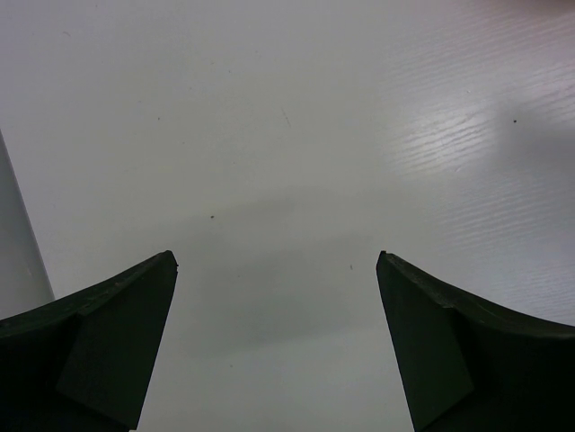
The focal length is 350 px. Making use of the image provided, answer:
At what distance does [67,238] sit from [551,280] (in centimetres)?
43.1

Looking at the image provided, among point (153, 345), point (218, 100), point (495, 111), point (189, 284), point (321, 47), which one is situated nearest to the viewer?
point (153, 345)

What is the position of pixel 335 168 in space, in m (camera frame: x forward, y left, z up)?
(0.287, -0.036, 0.039)

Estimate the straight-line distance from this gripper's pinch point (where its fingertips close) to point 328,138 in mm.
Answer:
164

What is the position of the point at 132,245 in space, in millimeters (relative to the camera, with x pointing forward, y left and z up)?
(336, 152, -27)

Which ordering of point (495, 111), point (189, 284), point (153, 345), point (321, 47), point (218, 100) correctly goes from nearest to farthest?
point (153, 345) < point (495, 111) < point (321, 47) < point (218, 100) < point (189, 284)

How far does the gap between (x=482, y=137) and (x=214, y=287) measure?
0.834 feet

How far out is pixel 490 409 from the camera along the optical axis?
0.07 metres

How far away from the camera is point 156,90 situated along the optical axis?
0.31m

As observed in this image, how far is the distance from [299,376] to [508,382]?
0.28 meters

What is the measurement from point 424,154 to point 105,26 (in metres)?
0.30

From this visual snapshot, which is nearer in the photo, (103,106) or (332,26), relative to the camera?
(332,26)

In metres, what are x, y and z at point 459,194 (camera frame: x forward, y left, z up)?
(0.269, -0.129, 0.017)

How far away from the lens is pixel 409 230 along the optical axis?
27.9 centimetres

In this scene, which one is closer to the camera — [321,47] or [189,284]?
[321,47]

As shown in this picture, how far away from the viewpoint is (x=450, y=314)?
0.08 meters

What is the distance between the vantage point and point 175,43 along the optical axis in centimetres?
30.5

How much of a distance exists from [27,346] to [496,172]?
28.9cm

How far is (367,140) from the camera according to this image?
27.9cm

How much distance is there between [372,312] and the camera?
0.29 m

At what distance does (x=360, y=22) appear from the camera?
0.27 metres

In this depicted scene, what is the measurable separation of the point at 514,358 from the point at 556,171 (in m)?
0.26

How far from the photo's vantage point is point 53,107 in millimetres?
339

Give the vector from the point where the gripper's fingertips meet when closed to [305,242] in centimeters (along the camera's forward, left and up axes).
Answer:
(14.9, -1.9, -0.3)

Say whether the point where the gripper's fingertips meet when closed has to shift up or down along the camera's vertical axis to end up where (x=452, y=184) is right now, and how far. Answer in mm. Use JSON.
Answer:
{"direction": "up", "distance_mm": 43}

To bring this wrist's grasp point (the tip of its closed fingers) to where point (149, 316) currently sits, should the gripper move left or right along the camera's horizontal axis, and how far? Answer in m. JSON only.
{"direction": "left", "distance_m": 0.043}

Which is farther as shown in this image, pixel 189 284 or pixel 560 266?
pixel 189 284
